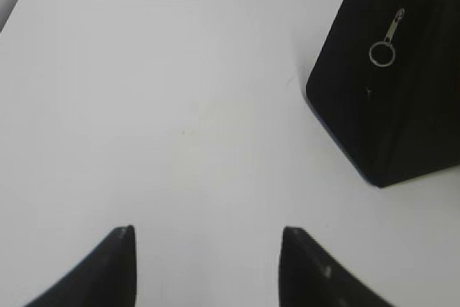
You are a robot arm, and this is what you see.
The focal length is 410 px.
sideways offset of the black bag at pixel (x=387, y=88) from fingertips: 152 millimetres to the right
approach-axis distance from the jaw tips to the black bag at pixel (x=387, y=88): 243 millimetres
